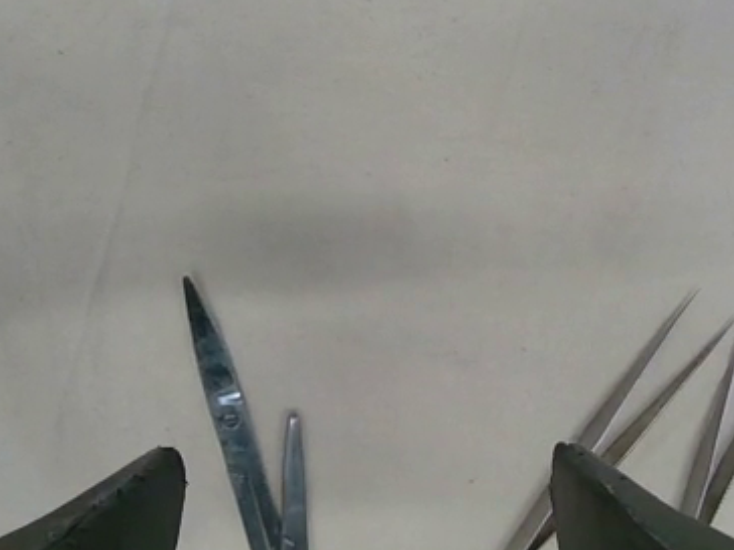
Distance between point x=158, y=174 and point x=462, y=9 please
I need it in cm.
About 9.0 cm, straight-line.
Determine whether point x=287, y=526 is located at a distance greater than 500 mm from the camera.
No
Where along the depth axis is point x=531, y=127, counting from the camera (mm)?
Roughly 217 mm.
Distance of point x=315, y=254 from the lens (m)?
Maybe 0.222 m.
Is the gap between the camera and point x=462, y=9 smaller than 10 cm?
No
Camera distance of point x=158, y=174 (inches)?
About 8.3 in from the camera.
